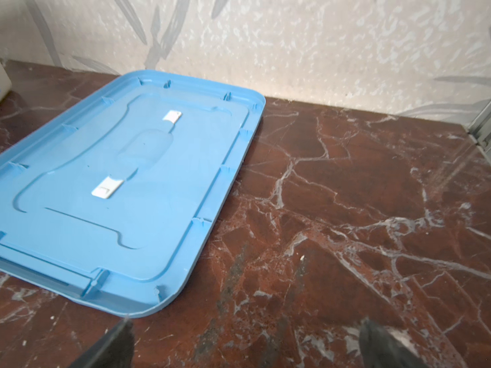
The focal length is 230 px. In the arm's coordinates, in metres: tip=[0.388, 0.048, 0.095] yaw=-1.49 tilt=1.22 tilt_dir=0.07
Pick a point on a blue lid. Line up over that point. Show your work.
Blue lid: pixel (89, 212)
Where the gripper would land: (236, 366)
Offset right in the picture ≈ -0.144 m
Offset up in the picture ≈ 0.114 m
Picture right, in the arm's axes = (cos(yaw), sin(yaw)) = (cos(-1.49), sin(-1.49)) = (0.081, -0.997)
Picture up, in the arm's axes = (-sin(yaw), cos(yaw)) = (0.997, 0.081)
Move = offset right × picture right + offset up × picture up = -0.144 × (0.081, -0.997) + 0.114 × (0.997, 0.081) = (0.102, 0.153) m
Target = tip + move = (0.388, 0.048) + (0.102, 0.153) = (0.490, 0.201) m
Distance to move = √(0.102² + 0.153²) = 0.184 m
Lined up before moving (within 0.02 m)? 0.184 ≥ 0.02, so no
